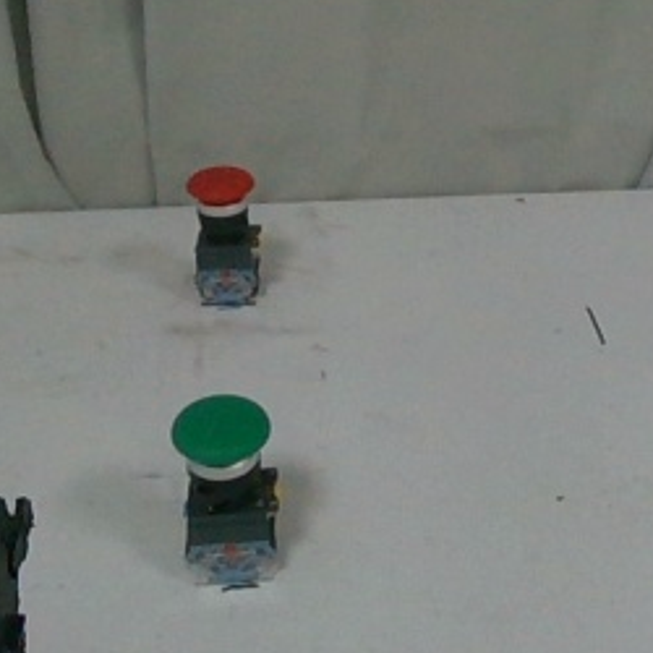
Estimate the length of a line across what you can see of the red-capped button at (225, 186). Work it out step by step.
True size ≈ 3.6 cm
Opposite edges: (186, 186), (252, 186)
Size in pixels = 252 − 186 = 66 px
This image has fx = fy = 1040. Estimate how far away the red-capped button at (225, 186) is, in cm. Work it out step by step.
Depth = focal length × true size ÷ size in pixels = 1040 × 3.6 ÷ 66 = 56.7 cm
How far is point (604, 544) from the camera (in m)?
0.45
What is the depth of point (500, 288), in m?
0.62
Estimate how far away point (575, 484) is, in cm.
47.7
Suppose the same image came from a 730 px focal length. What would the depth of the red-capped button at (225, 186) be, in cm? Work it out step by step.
Depth = focal length × true size ÷ size in pixels = 730 × 3.6 ÷ 66 = 39.8 cm
